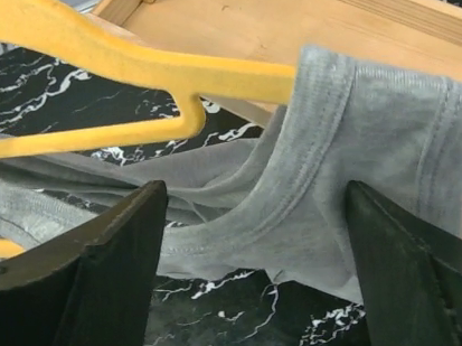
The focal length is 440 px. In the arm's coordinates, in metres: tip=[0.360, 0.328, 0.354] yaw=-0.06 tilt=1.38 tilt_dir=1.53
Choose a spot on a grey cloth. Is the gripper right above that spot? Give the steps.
Grey cloth: pixel (257, 202)
Where the gripper would land: (255, 190)
Gap right in the image ≈ 0.001 m
Gap up in the image ≈ -0.004 m
Image right, in the arm's axes = (cos(yaw), sin(yaw)) = (cos(-0.06), sin(-0.06)) = (0.998, -0.060)
Image up, in the arm's axes = (-sin(yaw), cos(yaw)) = (0.060, 0.998)
Move = gap right × image right + gap up × image up = 0.001 × (0.998, -0.060) + (-0.004) × (0.060, 0.998) = (0.001, -0.004) m
Goal = tip + move = (0.360, 0.328) + (0.001, -0.004) = (0.361, 0.324) m
Distance to move = √(0.001² + (-0.004)²) = 0.004 m
Lined up (within 0.02 m)? 0.004 < 0.02, so yes
